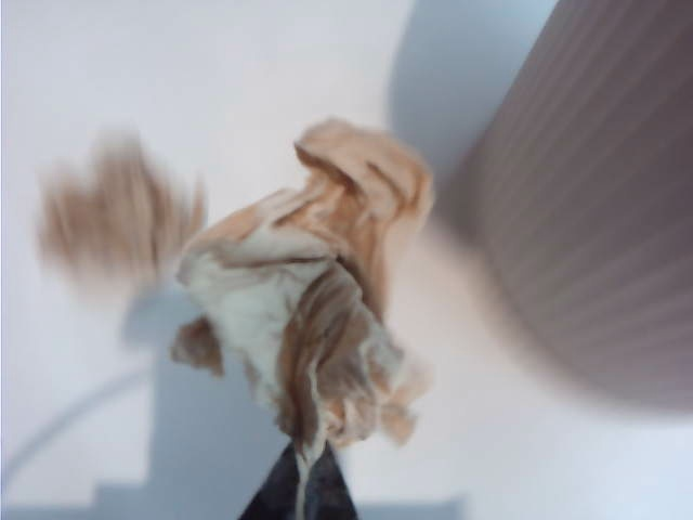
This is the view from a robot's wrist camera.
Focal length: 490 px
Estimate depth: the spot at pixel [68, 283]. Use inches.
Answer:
8.9 inches
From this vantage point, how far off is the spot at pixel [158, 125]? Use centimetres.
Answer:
25.9 centimetres
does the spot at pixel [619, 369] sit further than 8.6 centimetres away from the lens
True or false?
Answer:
True
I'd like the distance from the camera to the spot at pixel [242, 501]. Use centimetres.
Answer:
20.8 centimetres
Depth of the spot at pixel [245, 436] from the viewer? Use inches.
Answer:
8.5 inches
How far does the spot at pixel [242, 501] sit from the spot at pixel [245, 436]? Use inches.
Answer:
1.0 inches
